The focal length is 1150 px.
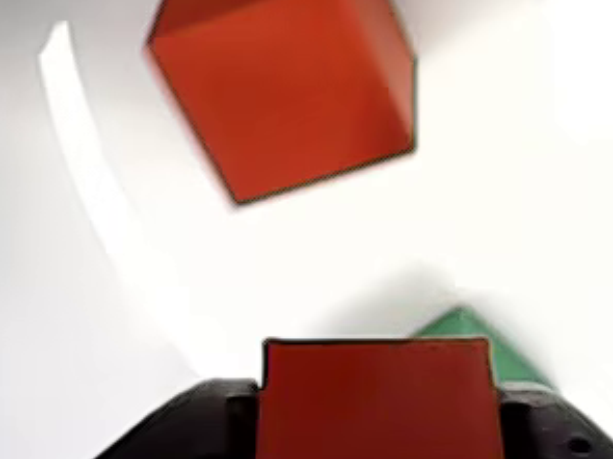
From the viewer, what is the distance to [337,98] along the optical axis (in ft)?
0.37

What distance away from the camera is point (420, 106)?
134 mm

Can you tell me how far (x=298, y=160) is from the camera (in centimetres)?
11.5

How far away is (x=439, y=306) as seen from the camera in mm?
148

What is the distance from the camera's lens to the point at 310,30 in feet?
0.35

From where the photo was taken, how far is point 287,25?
0.11 m

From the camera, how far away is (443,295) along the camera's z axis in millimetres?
148

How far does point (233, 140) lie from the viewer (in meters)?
0.11

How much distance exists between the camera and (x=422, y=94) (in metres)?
0.13
